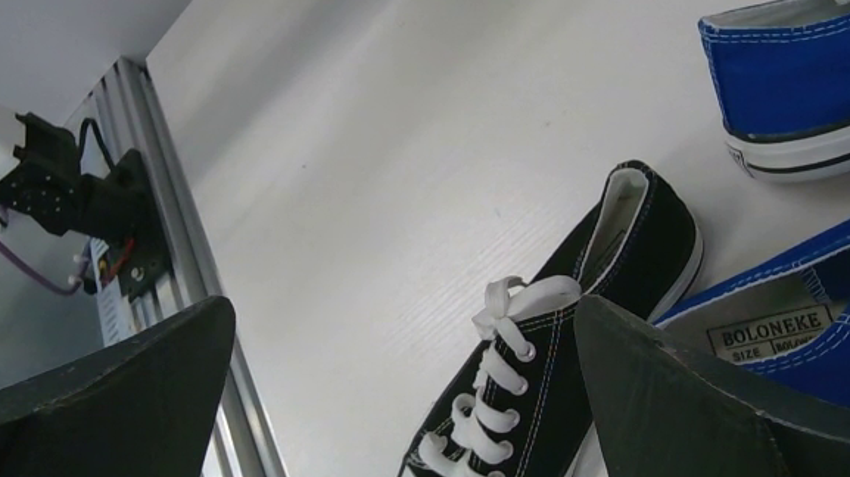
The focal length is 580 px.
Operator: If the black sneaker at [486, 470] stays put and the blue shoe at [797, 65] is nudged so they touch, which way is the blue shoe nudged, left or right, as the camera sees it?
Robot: left
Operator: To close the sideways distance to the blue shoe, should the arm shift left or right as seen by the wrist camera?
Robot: right
